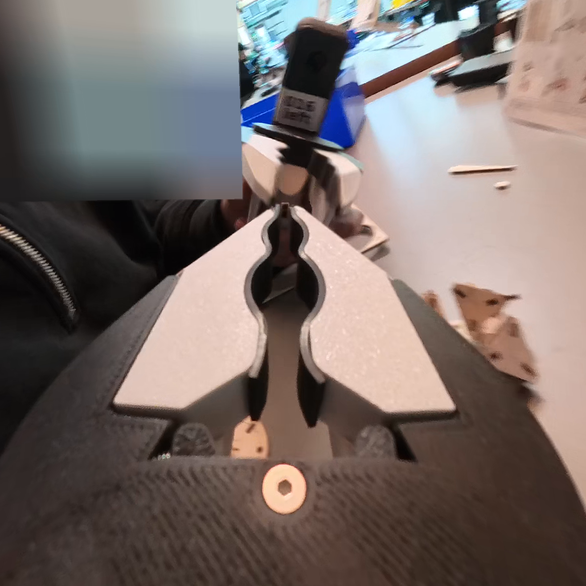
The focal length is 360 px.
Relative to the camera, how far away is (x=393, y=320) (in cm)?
8.4

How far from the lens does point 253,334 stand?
80 millimetres

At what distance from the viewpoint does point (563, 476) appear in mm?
61

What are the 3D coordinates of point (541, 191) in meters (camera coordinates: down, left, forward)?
(-0.082, -0.194, 0.277)

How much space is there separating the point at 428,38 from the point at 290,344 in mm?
1069

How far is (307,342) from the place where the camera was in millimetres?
80

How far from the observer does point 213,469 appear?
56 millimetres

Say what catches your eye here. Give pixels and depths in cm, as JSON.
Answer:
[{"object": "wooden stick", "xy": [481, 169], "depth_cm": 33.3}, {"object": "disc", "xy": [250, 440], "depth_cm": 21.8}]

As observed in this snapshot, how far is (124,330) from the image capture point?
0.264 feet

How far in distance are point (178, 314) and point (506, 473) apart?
0.07m

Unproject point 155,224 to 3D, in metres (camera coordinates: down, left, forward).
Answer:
(-0.078, 0.152, 0.384)

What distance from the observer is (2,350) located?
0.19 m

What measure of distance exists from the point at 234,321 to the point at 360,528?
0.04 meters

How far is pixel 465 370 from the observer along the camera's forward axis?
0.07 meters

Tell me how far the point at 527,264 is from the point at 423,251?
0.07m
